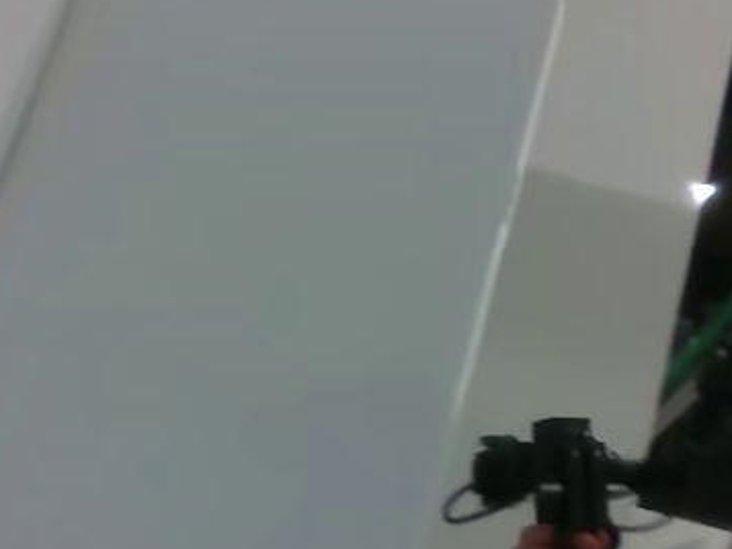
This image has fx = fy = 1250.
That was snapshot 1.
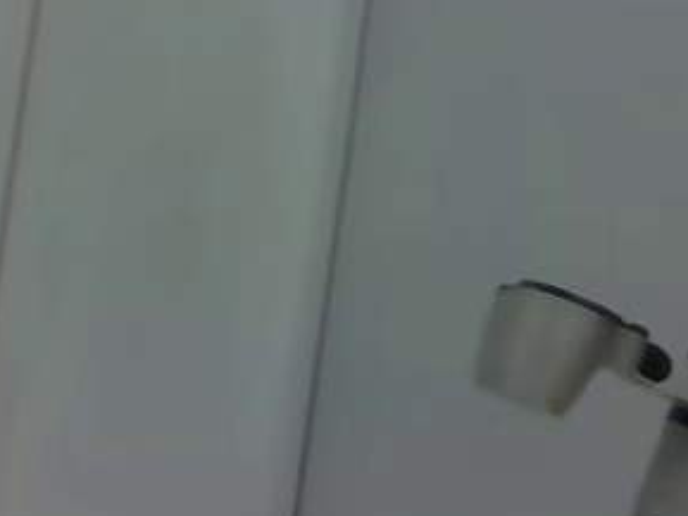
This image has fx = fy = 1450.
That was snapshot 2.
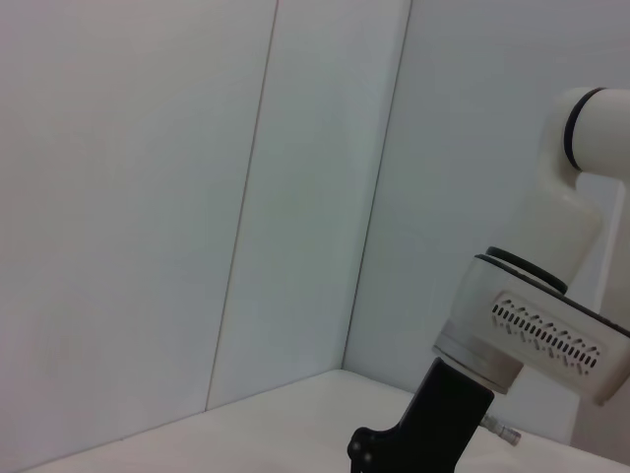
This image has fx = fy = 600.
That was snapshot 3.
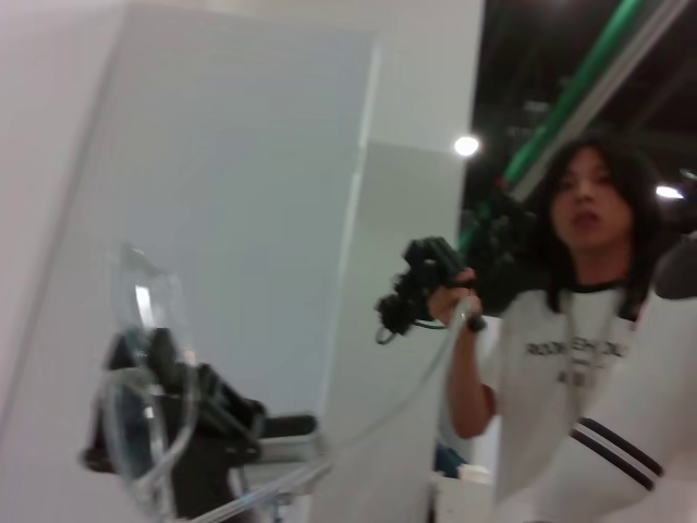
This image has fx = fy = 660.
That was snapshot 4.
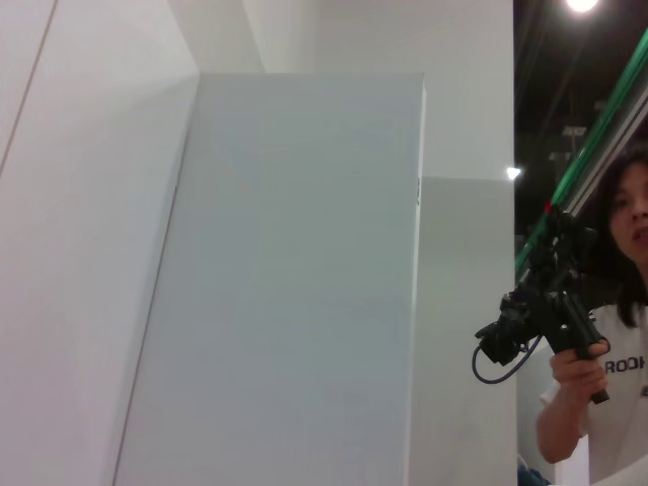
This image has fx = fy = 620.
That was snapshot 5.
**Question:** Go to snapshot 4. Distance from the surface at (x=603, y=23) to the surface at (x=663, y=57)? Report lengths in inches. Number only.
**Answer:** 20.5

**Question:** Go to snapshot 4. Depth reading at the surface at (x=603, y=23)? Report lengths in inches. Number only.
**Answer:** 165.8

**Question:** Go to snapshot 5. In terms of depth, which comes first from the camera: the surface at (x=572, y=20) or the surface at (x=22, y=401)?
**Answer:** surface at (x=22, y=401)

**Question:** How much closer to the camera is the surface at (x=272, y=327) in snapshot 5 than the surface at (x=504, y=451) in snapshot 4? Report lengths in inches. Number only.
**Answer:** 10.3

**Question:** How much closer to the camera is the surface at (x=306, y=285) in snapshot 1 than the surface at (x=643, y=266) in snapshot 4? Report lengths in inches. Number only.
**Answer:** 6.1

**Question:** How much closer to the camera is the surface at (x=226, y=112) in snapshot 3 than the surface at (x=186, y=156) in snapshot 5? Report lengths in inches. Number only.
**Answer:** 12.6

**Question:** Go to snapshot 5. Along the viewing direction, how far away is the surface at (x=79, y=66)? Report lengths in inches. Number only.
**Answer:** 28.0

